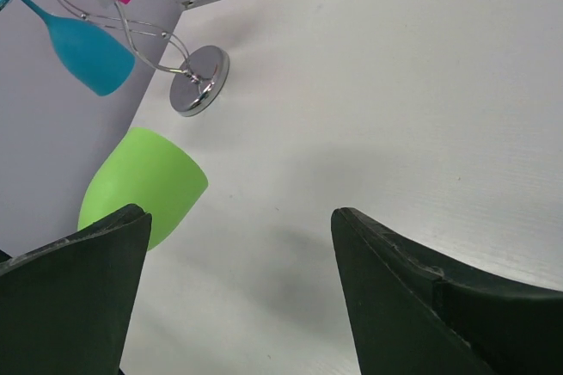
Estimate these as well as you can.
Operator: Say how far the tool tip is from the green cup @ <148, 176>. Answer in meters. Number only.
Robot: 0.151
